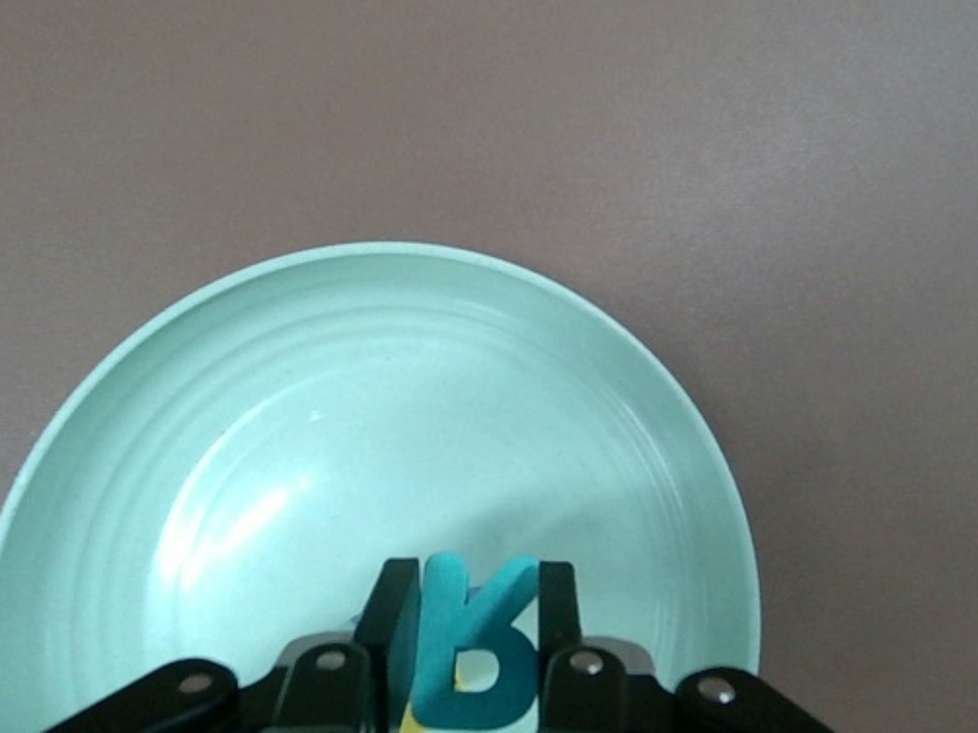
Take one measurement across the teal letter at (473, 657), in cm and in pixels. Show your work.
Physical size ≈ 2.6 cm
Edge pixels: (472, 730), (475, 590)
Size in the image = √((475 − 472)² + (730 − 590)²) = 140 px
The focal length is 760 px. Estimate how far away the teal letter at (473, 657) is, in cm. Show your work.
Depth = focal length × physical size / size in the image = 760 × 2.6 / 140 = 14.1 cm
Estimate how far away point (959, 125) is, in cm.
26.7
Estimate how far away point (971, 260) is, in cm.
26.1
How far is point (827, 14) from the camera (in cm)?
26.6
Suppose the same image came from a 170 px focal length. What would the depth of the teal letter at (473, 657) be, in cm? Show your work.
Depth = focal length × physical size / size in the image = 170 × 2.6 / 140 = 3.2 cm
